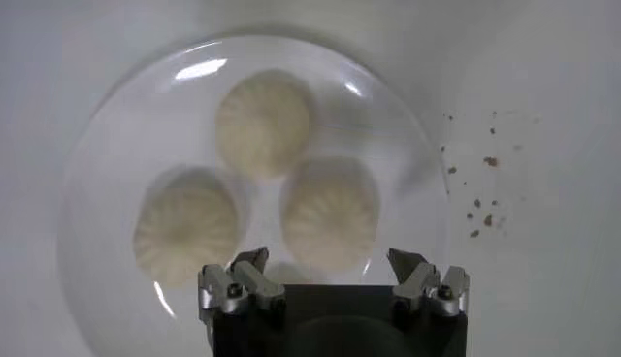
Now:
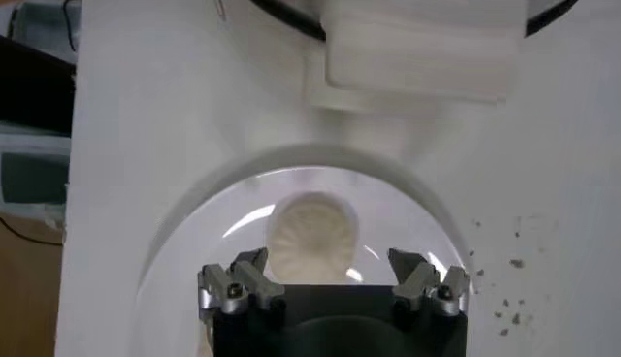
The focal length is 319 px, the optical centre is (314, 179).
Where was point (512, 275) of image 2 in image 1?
[486, 174]
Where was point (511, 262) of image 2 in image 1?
[485, 160]
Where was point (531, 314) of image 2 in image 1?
[503, 216]
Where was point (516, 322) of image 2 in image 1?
[488, 223]
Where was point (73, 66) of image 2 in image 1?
out of view
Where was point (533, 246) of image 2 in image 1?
[508, 144]
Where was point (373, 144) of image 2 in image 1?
[336, 26]
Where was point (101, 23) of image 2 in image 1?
out of view
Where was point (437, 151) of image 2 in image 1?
[407, 37]
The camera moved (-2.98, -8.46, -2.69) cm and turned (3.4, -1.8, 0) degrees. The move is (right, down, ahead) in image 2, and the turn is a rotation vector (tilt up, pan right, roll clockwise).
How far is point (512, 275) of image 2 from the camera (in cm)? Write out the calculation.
Same point in image 1: (486, 174)
Lens distortion: small
Corrected for the turn = (486, 174) rotated by (-3.4, 1.8, 0) degrees = (499, 193)
Shift in y = 193 − 275 = -82 px
Pixels from centre = 193 − 179 = 14 px
Depth = (focal length × move down − pixels from centre × move ahead) ÷ shift = (319 × (-8.46) − 14 × (-2.69)) ÷ (-82) = (-2698.74 − (-37.66)) ÷ (-82) = -2661.08 ÷ (-82) = 32.5 cm
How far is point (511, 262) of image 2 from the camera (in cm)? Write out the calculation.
Same point in image 1: (485, 160)
Lens distortion: small
Corrected for the turn = (485, 160) rotated by (-3.4, 1.8, 0) degrees = (498, 179)
Shift in y = 179 − 262 = -83 px
Pixels from centre = 179 − 179 = 0 px
Depth = (focal length × move down − pixels from centre × move ahead) ÷ shift = (319 × (-8.46) − 0 × (-2.69)) ÷ (-83) = (-2698.74 − 0) ÷ (-83) = -2698.74 ÷ (-83) = 32.5 cm
